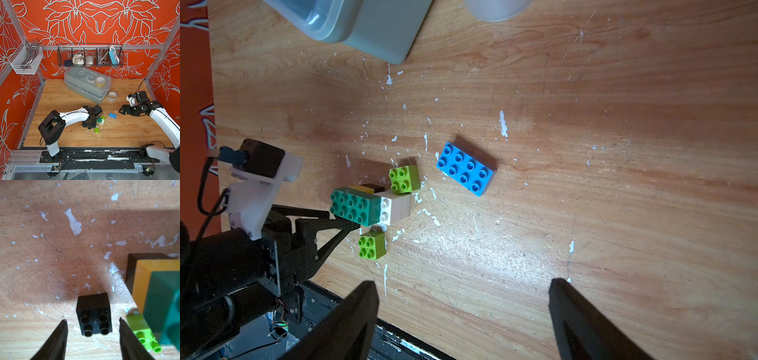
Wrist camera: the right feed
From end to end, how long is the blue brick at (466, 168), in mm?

65 mm

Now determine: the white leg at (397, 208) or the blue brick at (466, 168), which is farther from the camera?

the white leg

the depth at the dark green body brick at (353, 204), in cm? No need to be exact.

25 cm

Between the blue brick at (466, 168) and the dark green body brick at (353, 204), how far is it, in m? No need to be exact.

0.14 m

